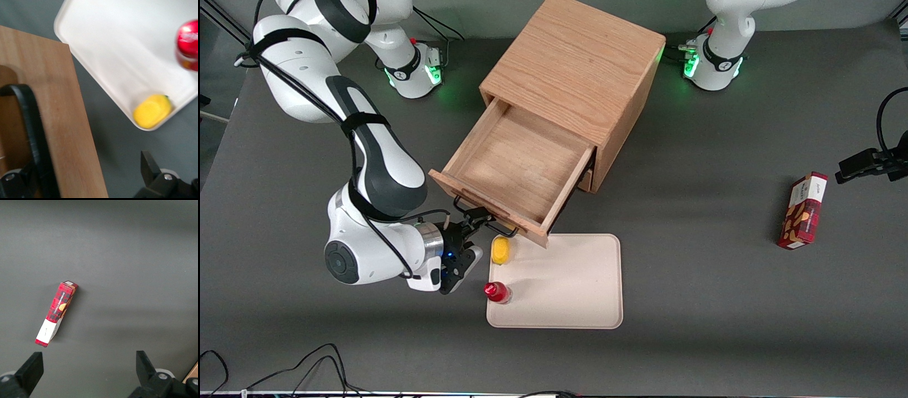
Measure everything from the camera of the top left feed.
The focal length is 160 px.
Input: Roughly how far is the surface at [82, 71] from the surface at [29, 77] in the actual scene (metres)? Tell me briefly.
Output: approx 0.260 metres
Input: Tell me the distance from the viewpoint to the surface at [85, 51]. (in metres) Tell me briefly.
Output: Close to 0.406 metres.
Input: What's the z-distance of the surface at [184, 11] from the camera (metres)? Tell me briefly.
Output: Depth: 0.281 metres.
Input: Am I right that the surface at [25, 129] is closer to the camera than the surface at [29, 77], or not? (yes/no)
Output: Yes
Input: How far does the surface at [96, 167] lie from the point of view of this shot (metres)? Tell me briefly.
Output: 0.191 metres or so.
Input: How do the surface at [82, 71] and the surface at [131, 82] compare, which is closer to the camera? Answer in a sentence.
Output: The surface at [131, 82] is nearer.
